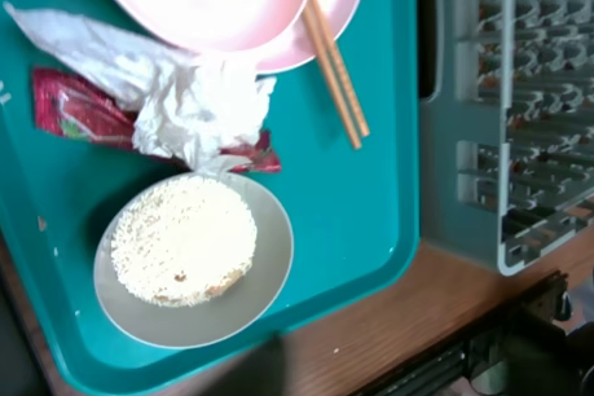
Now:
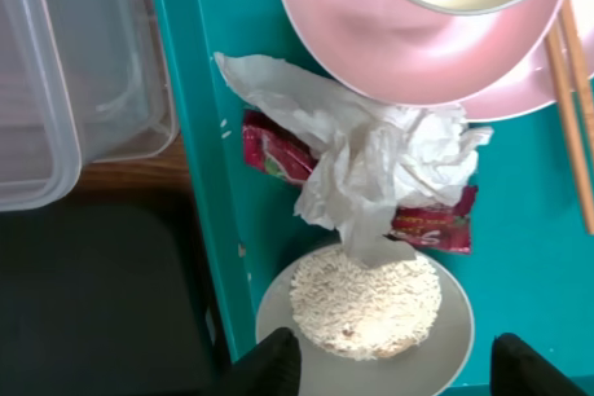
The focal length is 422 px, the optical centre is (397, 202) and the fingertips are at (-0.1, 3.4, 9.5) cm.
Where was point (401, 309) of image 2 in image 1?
[227, 241]
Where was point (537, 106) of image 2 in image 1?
[303, 61]
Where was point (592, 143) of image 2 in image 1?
[344, 84]
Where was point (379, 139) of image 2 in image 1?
[204, 73]
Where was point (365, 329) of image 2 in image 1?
[195, 270]
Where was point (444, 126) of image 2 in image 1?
[242, 74]
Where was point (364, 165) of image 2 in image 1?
[192, 97]
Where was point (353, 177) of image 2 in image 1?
[184, 109]
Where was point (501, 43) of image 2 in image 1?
[274, 10]
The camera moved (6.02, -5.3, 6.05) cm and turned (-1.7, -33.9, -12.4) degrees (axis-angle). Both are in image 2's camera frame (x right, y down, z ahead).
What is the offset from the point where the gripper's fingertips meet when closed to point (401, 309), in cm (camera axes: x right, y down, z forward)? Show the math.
In image 1: (227, 241)
Lens distortion: small
Without the rotation = (227, 241) rotated by (1.7, 33.9, 12.4) degrees = (482, 218)
Disparity in y = 218 - 309 = -91 px
Pixels from centre = 218 - 202 = 16 px
Depth = (focal length · move down - pixels from centre · move ahead) / disparity = (422 · (-5.3) - 16 · 6.05) / (-91) = (-2236.6 - 96.8) / (-91) = -2333.4 / (-91) = 25.6 cm
Right of the camera = (x - centre x) · depth / focal length = (401 - 397) · 25.6 / 422 = 0.2 cm
Down from the camera = (y - centre y) · depth / focal length = (309 - 202) · 25.6 / 422 = 6.5 cm
From the fingertips = (right, down, depth) - fingertips = (0.2, 6.5, 25.6) - (-0.1, 3.4, 9.5) = (0.3, 3.1, 16.1) cm
Would the fingertips close on that exact spot? no
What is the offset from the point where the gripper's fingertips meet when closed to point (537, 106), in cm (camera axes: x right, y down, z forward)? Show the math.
In image 1: (303, 61)
Lens distortion: small
Without the rotation = (303, 61) rotated by (1.7, 33.9, 12.4) degrees = (599, 47)
Disparity in x = 599 - 537 = 62 px
Pixels from centre = 599 - 397 = 202 px
Depth = (focal length · move right - pixels from centre · move ahead) / disparity = (422 · 6.02 - 202 · 6.05) / 62 = (2540.44 - 1222.1) / 62 = 1318.34 / 62 = 21.3 cm
Right of the camera = (x - centre x) · depth / focal length = (537 - 397) · 21.3 / 422 = 7.1 cm
Down from the camera = (y - centre y) · depth / focal length = (106 - 202) · 21.3 / 422 = -4.8 cm
From the fingertips = (right, down, depth) - fingertips = (7.1, -4.8, 21.3) - (-0.1, 3.4, 9.5) = (7.2, -8.2, 11.8) cm
Would the fingertips close on that exact spot? no
